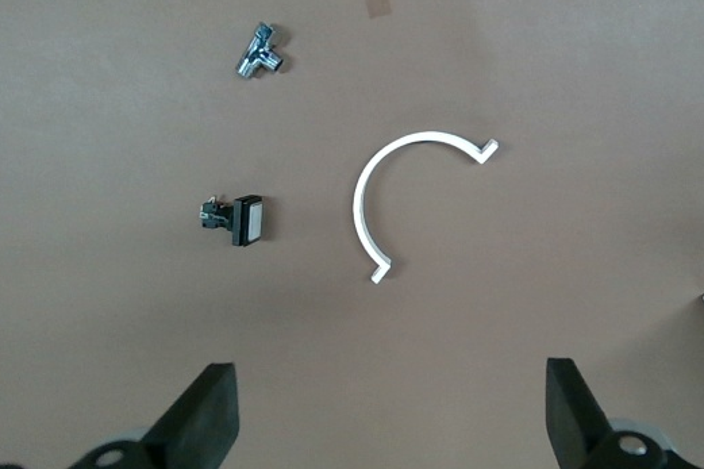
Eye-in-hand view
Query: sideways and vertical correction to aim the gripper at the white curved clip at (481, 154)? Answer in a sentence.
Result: The horizontal and vertical correction to target the white curved clip at (481, 154) is 6.6 centimetres right and 4.8 centimetres up.
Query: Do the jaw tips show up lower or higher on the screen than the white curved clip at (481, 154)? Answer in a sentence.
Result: In the image, the jaw tips appear lower than the white curved clip at (481, 154).
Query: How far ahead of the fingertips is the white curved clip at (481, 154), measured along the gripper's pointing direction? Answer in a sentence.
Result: In the pointing direction, the distance still to close between the jaws and the white curved clip at (481, 154) is 38.3 centimetres.
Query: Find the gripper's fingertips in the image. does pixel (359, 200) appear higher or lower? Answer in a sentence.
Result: In the image, pixel (359, 200) appears higher than the gripper's fingertips.
